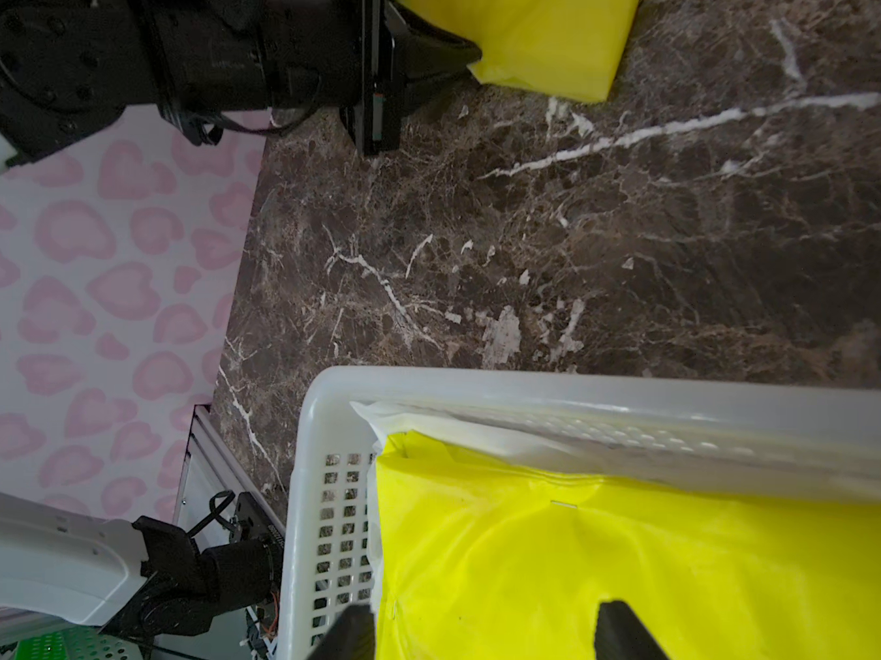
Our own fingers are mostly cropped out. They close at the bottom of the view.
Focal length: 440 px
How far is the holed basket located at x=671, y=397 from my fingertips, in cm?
approximately 8.0 centimetres

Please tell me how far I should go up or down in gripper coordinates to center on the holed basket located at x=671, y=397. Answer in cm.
up 2.6 centimetres

